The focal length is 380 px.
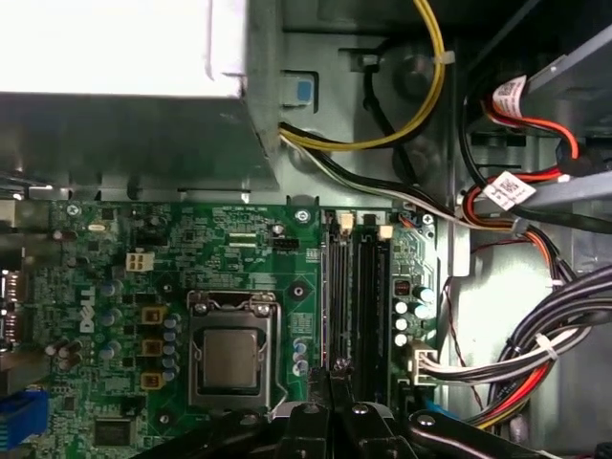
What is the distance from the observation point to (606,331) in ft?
0.780

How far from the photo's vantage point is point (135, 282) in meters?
0.218

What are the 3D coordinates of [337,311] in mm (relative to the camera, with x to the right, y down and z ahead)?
(18, 43, 215)

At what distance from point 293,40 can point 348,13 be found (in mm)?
38

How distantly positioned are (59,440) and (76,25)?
231 millimetres

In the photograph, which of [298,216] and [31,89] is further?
[298,216]

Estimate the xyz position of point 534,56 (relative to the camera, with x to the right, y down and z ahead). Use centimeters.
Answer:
(9.7, -7.6, 15.9)

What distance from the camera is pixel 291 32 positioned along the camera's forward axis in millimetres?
233

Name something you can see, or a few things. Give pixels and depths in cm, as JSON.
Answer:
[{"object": "processor socket", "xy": [229, 354], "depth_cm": 21.2}, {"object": "green motherboard", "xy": [239, 250], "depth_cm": 22.0}]

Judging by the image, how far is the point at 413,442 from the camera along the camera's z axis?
9.2 centimetres

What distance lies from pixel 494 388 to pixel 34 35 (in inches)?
8.32

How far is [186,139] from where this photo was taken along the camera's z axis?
113 mm

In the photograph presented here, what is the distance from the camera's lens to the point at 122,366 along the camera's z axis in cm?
21.7

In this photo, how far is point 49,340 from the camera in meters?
0.217

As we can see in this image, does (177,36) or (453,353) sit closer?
(177,36)

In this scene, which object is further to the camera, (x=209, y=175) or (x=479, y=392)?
(x=479, y=392)

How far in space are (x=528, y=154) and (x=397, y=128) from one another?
0.081 m

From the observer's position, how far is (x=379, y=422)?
0.094 m
